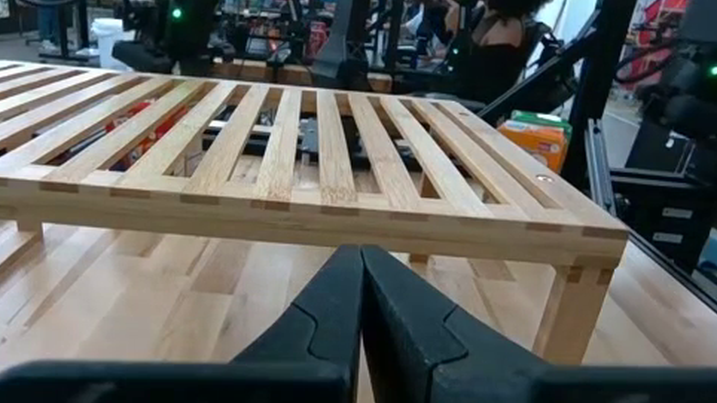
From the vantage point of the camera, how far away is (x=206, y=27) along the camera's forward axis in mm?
549

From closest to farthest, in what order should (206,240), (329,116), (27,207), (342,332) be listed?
(342,332) → (27,207) → (329,116) → (206,240)

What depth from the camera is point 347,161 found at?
0.779 feet

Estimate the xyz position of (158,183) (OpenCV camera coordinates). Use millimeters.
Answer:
(-80, -7, 186)

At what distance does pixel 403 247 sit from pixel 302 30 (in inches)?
71.22

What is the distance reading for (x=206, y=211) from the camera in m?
0.185

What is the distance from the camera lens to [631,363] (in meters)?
0.394

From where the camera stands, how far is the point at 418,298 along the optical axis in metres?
0.079

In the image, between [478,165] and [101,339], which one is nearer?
[478,165]

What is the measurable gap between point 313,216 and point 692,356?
0.382m

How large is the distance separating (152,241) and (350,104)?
0.255 m

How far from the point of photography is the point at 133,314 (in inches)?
14.49

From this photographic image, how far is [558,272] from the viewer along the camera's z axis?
0.220m

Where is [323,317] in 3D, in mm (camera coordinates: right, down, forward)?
(-5, 17, 70)

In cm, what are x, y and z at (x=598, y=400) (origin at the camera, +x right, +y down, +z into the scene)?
(1.8, 1.5, 3.8)

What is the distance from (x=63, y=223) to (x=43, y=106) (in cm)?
12.5

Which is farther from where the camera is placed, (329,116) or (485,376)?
(329,116)

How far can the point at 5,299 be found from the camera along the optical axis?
0.360m

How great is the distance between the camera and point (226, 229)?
0.620 ft

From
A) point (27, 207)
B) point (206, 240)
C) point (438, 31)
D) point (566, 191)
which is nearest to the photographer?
point (27, 207)

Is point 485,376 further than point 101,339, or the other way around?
point 101,339

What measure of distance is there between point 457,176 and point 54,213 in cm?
17.5

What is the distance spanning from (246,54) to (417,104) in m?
1.795
